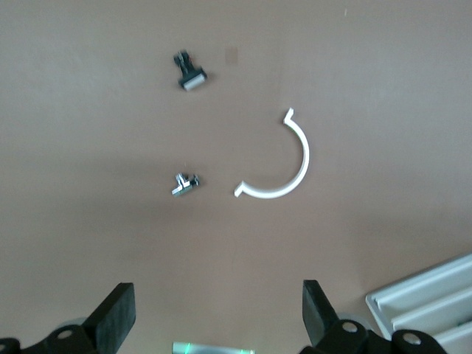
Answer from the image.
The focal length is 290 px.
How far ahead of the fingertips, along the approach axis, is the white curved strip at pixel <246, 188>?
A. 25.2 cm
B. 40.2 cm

B.

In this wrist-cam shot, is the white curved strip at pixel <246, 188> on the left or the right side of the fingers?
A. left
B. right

B.

